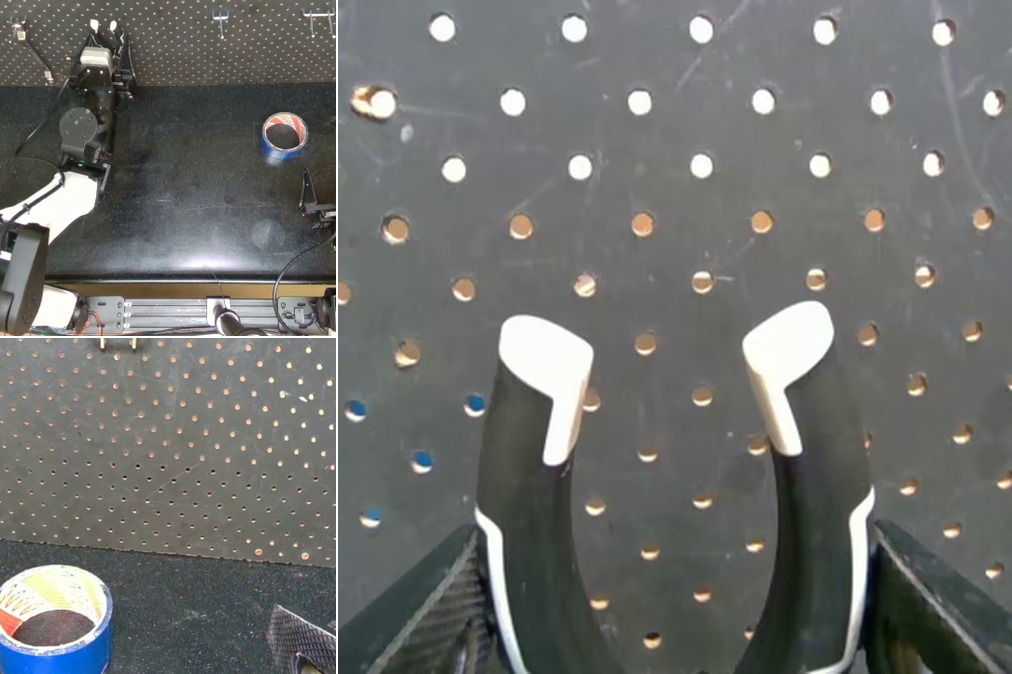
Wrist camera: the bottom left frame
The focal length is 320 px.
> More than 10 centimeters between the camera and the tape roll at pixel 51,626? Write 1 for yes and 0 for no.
1
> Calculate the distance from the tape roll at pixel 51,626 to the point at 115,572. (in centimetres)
roughly 9.3 centimeters
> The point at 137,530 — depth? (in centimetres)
It's roughly 36.5 centimeters from the lens.
